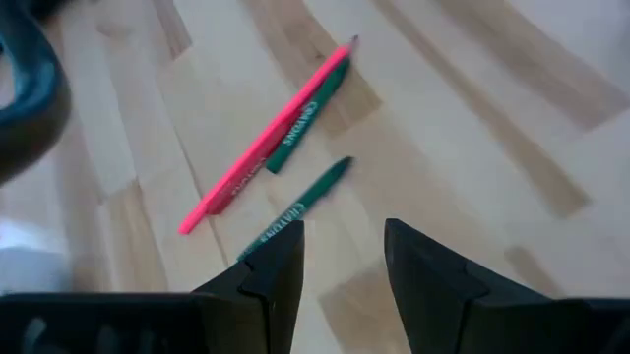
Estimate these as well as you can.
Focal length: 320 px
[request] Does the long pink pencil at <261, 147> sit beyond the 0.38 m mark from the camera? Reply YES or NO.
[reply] NO
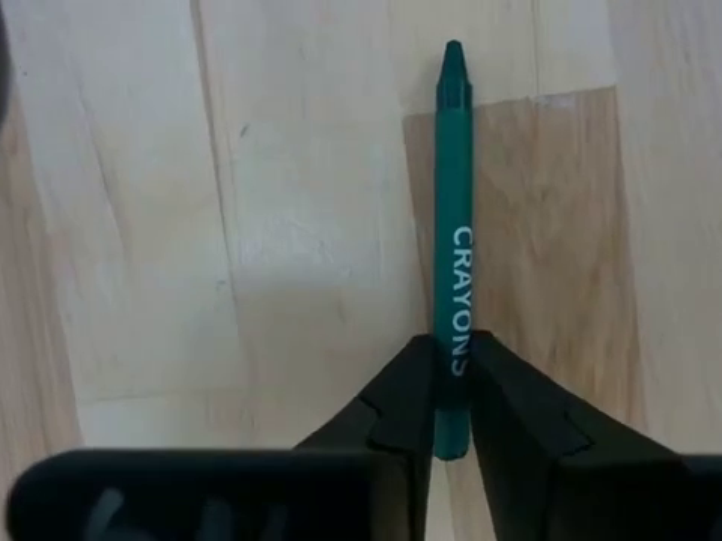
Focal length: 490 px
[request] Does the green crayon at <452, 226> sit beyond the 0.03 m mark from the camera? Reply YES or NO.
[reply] YES
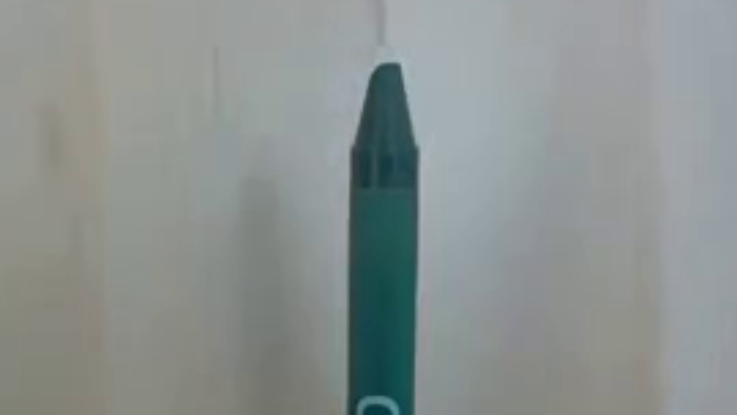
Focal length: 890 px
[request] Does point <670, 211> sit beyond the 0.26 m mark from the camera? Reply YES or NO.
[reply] NO
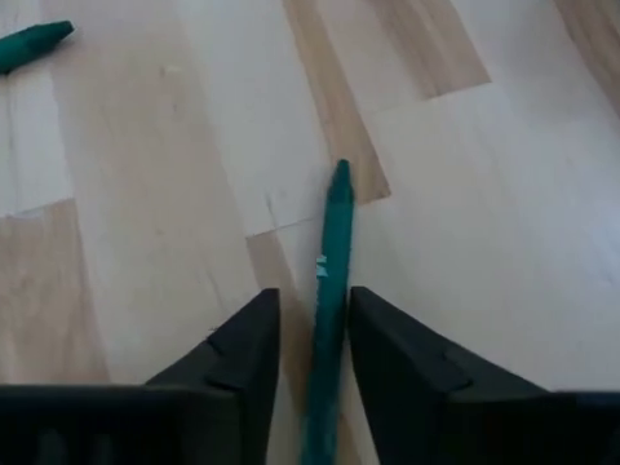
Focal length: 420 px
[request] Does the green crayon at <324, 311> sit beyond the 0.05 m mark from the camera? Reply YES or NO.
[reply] YES
